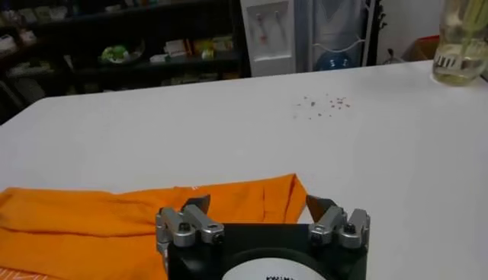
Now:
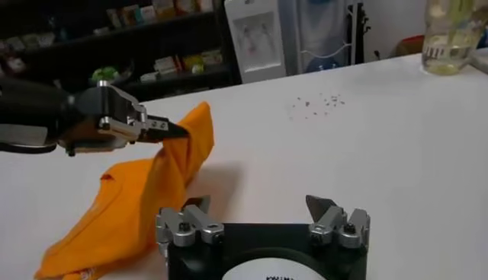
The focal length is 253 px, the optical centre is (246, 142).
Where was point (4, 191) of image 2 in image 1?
[15, 166]
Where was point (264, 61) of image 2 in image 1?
[275, 51]
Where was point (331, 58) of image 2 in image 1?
[343, 53]
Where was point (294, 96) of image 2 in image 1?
[301, 94]
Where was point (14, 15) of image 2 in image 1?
out of view
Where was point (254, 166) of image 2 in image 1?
[255, 163]
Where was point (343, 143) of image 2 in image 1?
[344, 147]
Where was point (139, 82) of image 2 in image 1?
[148, 63]
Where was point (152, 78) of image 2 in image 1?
[161, 60]
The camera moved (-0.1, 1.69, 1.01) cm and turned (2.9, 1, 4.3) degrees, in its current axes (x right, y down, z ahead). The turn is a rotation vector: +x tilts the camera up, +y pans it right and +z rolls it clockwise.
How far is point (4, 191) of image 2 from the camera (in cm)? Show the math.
Same point in image 1: (15, 166)
Lens distortion: small
With the camera's turn undone = (15, 166) rotated by (-2.9, -1, -4.3) degrees = (8, 197)
Shift in y = 197 − 191 = 6 px, too small to triangulate
Depth ≈ 51.9 cm
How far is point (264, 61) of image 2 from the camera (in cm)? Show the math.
Same point in image 1: (275, 51)
Lens distortion: small
With the camera's turn undone = (275, 51) rotated by (-2.9, -1, -4.3) degrees = (264, 64)
Shift in y = 64 − 61 = 3 px, too small to triangulate
Depth ≈ 159.9 cm
